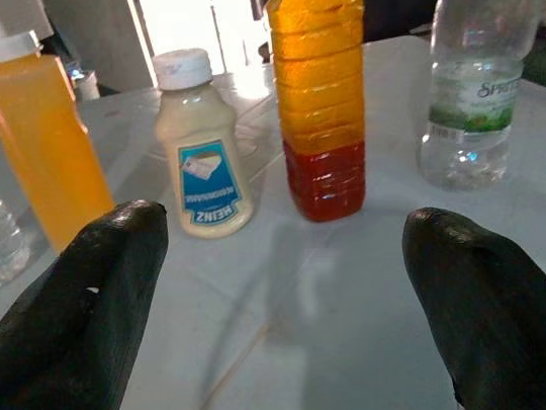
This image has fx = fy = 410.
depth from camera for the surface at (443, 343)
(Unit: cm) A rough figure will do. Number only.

9

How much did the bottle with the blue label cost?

I can't tell its price from the photo.

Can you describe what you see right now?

Between my two black gripper fingers I see several bottles standing on a pale table, including a cream-coloured one with a white cap, one with orange and red layers, and a clear one with a green label.

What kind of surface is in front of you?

It is a smooth, light grey-blue tabletop.

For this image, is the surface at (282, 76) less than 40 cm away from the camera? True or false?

True.

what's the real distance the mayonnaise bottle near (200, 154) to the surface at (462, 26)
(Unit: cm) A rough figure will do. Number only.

20

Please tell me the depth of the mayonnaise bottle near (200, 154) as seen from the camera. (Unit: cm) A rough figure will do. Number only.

28

